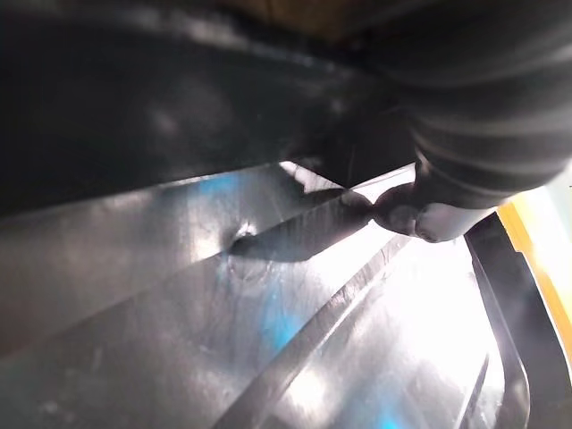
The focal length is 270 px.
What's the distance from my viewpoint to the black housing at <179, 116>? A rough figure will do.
55 millimetres or so.
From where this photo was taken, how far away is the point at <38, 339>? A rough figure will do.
That's 53 millimetres.
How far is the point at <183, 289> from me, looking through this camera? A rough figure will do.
Its depth is about 70 millimetres.
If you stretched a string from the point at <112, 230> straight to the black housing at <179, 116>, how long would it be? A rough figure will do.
33 millimetres
